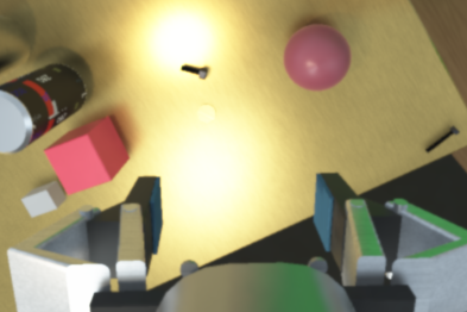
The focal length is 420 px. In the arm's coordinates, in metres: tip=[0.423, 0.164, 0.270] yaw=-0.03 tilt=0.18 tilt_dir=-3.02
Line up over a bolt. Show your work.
Bolt: at (196, 72)
Going straight down, the gripper lands at: (271, 52)
Error right in the picture ≈ -0.082 m
Error up in the picture ≈ -0.022 m
Picture right, in the arm's axes = (cos(yaw), sin(yaw)) = (cos(-0.03), sin(-0.03)) = (1.000, -0.030)
Picture up, in the arm's axes = (-sin(yaw), cos(yaw)) = (0.030, 1.000)
Move = error right × picture right + error up × picture up = -0.082 × (1.000, -0.030) + (-0.022) × (0.030, 1.000) = (-0.083, -0.020) m
New position = tip + move = (0.423, 0.164) + (-0.083, -0.020) = (0.340, 0.144) m
Distance to move = √((-0.083)² + (-0.020)²) = 0.085 m
Lined up already (within 0.02 m)? 0.085 ≥ 0.02, so no
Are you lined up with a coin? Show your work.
Coin: at (206, 113)
Going straight down, the gripper lands at: (271, 52)
Error right in the picture ≈ -0.073 m
Error up in the picture ≈ -0.073 m
Picture right, in the arm's axes = (cos(yaw), sin(yaw)) = (cos(-0.03), sin(-0.03)) = (1.000, -0.030)
Picture up, in the arm's axes = (-sin(yaw), cos(yaw)) = (0.030, 1.000)
Move = error right × picture right + error up × picture up = -0.073 × (1.000, -0.030) + (-0.073) × (0.030, 1.000) = (-0.075, -0.071) m
New position = tip + move = (0.423, 0.164) + (-0.075, -0.071) = (0.348, 0.093) m
Distance to move = √((-0.075)² + (-0.071)²) = 0.103 m
Lined up (within 0.02 m)? 0.103 ≥ 0.02, so no
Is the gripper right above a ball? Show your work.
Ball: at (317, 57)
Going straight down, the gripper lands at: (271, 52)
Error right in the picture ≈ 0.046 m
Error up in the picture ≈ 0.009 m
Picture right, in the arm's axes = (cos(yaw), sin(yaw)) = (cos(-0.03), sin(-0.03)) = (1.000, -0.030)
Picture up, in the arm's axes = (-sin(yaw), cos(yaw)) = (0.030, 1.000)
Move = error right × picture right + error up × picture up = 0.046 × (1.000, -0.030) + 0.009 × (0.030, 1.000) = (0.046, 0.008) m
New position = tip + move = (0.423, 0.164) + (0.046, 0.008) = (0.469, 0.172) m
Distance to move = √(0.046² + 0.008²) = 0.047 m
Lined up (within 0.02 m)? 0.047 ≥ 0.02, so no
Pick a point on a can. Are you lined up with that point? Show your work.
Can: at (26, 107)
Going straight down, the gripper lands at: (271, 52)
Error right in the picture ≈ -0.224 m
Error up in the picture ≈ -0.035 m
Picture right, in the arm's axes = (cos(yaw), sin(yaw)) = (cos(-0.03), sin(-0.03)) = (1.000, -0.030)
Picture up, in the arm's axes = (-sin(yaw), cos(yaw)) = (0.030, 1.000)
Move = error right × picture right + error up × picture up = -0.224 × (1.000, -0.030) + (-0.035) × (0.030, 1.000) = (-0.225, -0.028) m
New position = tip + move = (0.423, 0.164) + (-0.225, -0.028) = (0.198, 0.136) m
Distance to move = √((-0.225)² + (-0.028)²) = 0.227 m
Lined up (within 0.02 m)? 0.227 ≥ 0.02, so no
